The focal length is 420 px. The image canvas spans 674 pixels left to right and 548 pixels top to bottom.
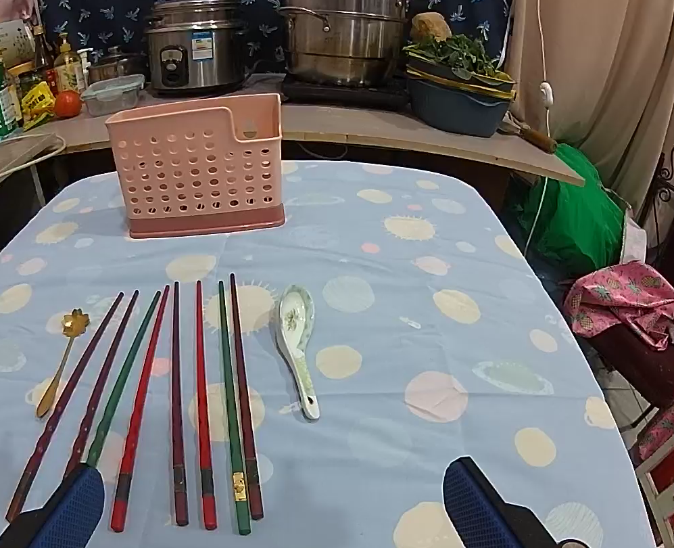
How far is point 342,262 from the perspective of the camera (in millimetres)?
423

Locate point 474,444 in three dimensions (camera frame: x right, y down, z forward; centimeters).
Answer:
(9.9, 11.3, 26.3)

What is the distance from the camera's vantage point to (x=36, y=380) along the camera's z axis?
27.1cm

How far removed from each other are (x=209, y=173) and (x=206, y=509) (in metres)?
0.336

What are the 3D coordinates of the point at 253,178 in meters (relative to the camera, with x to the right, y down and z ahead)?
(-0.088, -0.106, 0.445)

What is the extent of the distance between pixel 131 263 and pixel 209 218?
0.101 meters

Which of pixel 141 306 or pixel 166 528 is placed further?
pixel 141 306

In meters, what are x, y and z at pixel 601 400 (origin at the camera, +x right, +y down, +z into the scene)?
(0.239, 0.097, 0.307)

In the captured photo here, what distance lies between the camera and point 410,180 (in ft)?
2.087

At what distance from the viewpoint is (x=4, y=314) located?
1.090 feet

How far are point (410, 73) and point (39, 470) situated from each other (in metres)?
0.884

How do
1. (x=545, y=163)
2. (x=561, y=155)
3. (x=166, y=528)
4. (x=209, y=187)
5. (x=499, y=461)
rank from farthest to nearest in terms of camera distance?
(x=561, y=155) > (x=545, y=163) > (x=209, y=187) > (x=499, y=461) > (x=166, y=528)

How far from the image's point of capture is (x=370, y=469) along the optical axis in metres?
0.244

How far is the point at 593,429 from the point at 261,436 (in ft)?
0.871

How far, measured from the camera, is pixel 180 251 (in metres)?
0.430

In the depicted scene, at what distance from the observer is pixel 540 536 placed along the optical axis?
0.225 ft

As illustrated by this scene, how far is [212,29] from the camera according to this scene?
845 mm

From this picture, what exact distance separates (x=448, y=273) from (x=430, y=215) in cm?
13.7

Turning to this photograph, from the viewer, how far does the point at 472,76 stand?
0.712m

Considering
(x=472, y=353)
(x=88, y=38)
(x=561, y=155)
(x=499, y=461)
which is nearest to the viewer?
(x=499, y=461)

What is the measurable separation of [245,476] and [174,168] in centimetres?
32.5

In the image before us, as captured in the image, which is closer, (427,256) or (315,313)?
(315,313)
